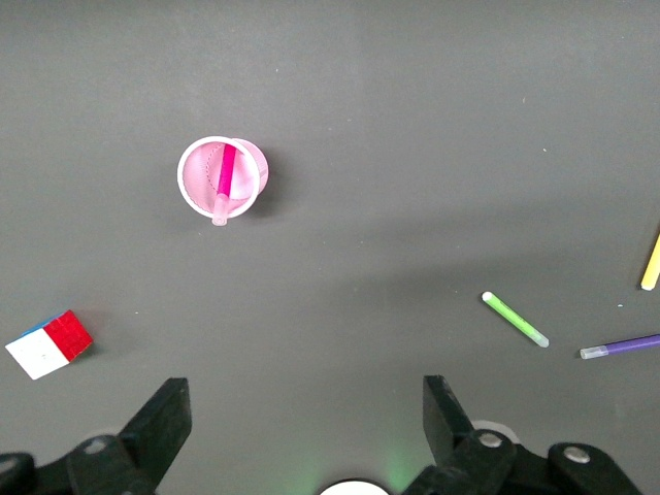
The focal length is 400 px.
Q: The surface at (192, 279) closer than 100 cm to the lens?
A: Yes.
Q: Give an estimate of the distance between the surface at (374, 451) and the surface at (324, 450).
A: Approx. 8.5 cm.
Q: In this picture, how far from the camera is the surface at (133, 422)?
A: Approx. 11.9 cm.
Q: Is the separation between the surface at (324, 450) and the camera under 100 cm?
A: Yes.
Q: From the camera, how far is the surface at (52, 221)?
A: Approx. 54.4 cm.
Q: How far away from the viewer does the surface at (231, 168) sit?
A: Approx. 48.3 cm.
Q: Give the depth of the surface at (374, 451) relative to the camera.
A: Approx. 66.5 cm.
